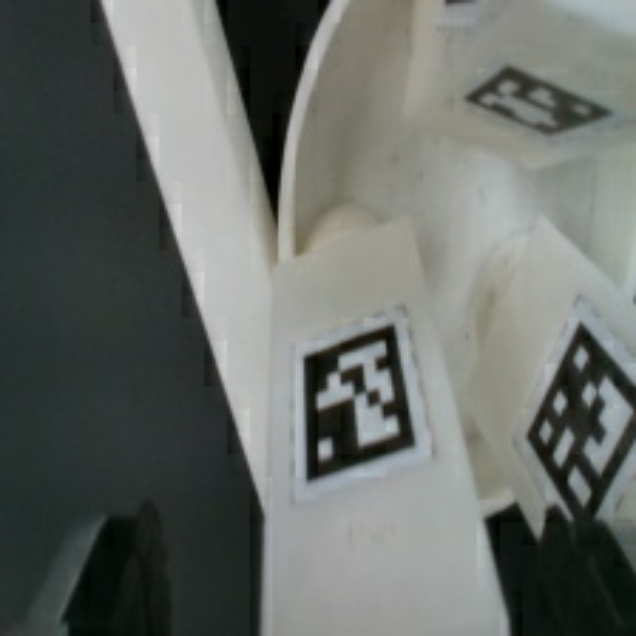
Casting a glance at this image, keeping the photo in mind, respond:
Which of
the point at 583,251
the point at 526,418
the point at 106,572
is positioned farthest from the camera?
the point at 583,251

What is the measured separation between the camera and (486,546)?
2.72 inches

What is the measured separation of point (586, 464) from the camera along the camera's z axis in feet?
0.32

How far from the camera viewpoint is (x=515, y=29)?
0.07 m

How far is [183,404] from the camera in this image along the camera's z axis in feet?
0.55

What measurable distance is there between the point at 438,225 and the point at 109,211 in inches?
4.34

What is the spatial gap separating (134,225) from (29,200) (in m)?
0.04

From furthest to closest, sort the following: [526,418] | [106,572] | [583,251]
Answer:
[583,251], [526,418], [106,572]

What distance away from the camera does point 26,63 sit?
0.14 meters

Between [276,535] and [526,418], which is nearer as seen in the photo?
[276,535]

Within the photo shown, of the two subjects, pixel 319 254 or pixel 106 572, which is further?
pixel 319 254

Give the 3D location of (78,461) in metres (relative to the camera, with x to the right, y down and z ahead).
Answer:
(-0.093, 0.032, 0.171)

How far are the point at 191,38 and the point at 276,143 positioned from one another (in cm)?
4.0

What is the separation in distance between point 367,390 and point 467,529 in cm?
2.5

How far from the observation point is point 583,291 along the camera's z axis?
108 millimetres

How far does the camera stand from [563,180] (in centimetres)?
14.4

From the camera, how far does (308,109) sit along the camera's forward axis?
0.12 m

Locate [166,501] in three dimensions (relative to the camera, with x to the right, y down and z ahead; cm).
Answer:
(-6.1, 4.1, 17.5)

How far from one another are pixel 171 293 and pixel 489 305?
0.355 feet

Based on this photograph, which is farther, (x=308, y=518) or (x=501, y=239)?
(x=501, y=239)

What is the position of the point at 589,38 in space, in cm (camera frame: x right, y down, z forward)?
(3.6, -2.1, 6.1)

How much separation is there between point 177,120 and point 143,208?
0.04 m

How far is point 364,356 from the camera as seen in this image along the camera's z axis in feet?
0.31
